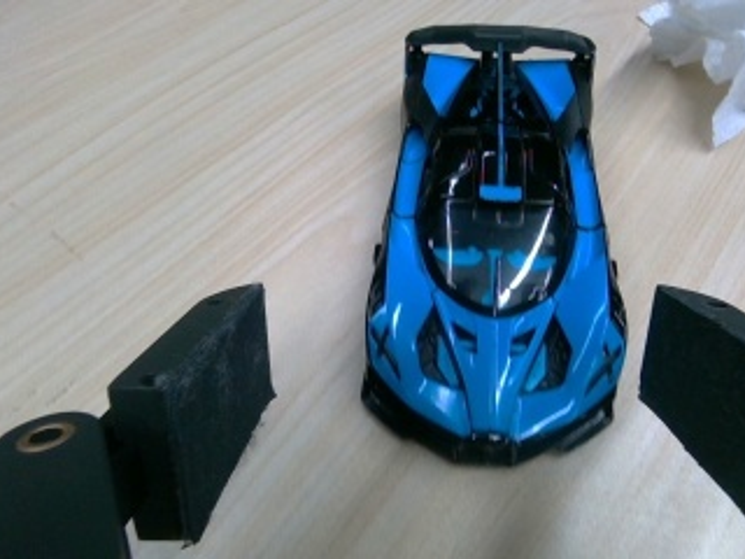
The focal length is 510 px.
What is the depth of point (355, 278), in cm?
16.5
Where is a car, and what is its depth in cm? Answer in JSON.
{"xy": [497, 336], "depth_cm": 12.9}
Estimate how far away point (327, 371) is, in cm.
14.7
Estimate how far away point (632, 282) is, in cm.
16.3
